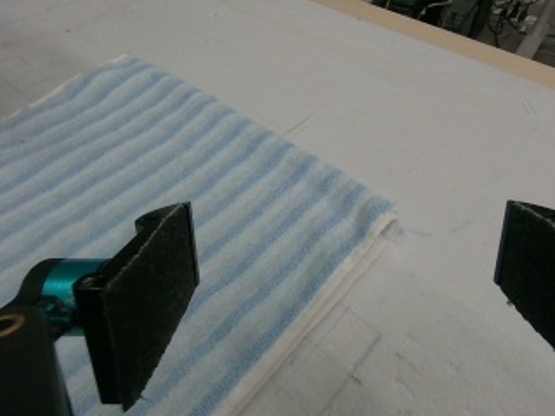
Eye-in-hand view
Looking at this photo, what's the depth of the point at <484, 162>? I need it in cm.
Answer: 24.0
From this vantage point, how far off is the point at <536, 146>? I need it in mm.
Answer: 247
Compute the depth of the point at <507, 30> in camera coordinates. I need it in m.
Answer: 1.666
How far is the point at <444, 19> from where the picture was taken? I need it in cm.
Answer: 147.2
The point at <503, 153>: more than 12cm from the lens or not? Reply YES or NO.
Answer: YES
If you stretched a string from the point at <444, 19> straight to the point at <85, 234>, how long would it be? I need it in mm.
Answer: 1673
